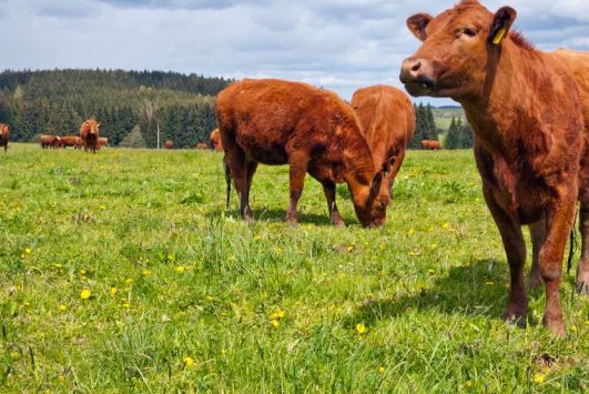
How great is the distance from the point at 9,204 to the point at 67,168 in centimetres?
969

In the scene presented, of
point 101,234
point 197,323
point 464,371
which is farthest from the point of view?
point 101,234

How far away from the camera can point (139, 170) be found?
22.8 metres

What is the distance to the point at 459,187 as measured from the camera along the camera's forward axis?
1553cm

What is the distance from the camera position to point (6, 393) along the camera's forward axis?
170 inches

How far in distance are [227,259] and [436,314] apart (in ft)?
7.95

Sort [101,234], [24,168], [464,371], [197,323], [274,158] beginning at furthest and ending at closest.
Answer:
1. [24,168]
2. [274,158]
3. [101,234]
4. [197,323]
5. [464,371]

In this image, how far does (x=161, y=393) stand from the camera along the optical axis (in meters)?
4.29

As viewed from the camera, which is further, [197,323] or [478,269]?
[478,269]

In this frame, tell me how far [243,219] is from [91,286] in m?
5.60

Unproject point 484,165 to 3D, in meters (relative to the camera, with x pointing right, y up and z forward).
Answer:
(1.71, 0.28, 5.87)

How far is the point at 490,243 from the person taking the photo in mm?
9476

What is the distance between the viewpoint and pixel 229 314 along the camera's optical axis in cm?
592

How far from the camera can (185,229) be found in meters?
9.90

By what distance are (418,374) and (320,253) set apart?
3.82m

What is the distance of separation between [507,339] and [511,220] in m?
1.33

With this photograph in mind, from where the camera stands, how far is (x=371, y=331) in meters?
5.34

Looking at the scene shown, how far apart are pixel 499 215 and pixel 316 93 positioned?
670 cm

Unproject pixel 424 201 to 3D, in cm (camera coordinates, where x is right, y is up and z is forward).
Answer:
(280, -10, 1421)

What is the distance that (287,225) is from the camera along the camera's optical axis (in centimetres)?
1131

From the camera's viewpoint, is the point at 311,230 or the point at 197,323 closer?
the point at 197,323

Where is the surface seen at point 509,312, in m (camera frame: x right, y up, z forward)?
(2.00, -1.07, 6.08)

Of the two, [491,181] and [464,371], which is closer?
[464,371]
